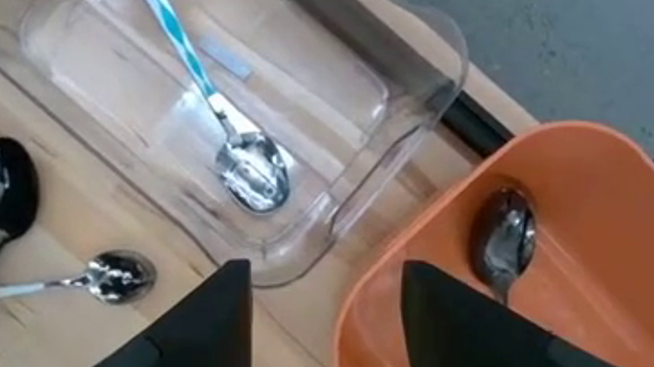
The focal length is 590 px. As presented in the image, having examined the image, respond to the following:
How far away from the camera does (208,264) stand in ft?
1.232

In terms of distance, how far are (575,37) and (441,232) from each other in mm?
1073

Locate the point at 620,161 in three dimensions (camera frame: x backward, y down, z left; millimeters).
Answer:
(-300, -11, -143)

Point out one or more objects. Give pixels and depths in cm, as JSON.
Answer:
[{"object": "blue-and-white striped spoon", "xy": [197, 75], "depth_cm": 37.2}]

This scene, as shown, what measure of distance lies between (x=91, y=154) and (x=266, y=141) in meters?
0.115

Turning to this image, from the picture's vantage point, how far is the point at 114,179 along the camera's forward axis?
0.370 metres

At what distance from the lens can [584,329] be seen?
1.329ft

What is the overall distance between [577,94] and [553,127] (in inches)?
43.68

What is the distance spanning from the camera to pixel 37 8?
36.8 centimetres

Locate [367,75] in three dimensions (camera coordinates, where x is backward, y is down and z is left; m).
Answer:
(-0.394, -0.072, -0.026)

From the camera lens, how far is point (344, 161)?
1.279ft

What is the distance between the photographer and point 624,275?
37.5 centimetres

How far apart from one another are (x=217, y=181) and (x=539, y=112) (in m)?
1.056

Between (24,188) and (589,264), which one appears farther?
(589,264)

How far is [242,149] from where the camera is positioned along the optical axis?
364mm

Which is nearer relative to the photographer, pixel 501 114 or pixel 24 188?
pixel 24 188

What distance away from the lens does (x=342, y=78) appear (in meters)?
0.392

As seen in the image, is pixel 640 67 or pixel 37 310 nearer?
pixel 37 310
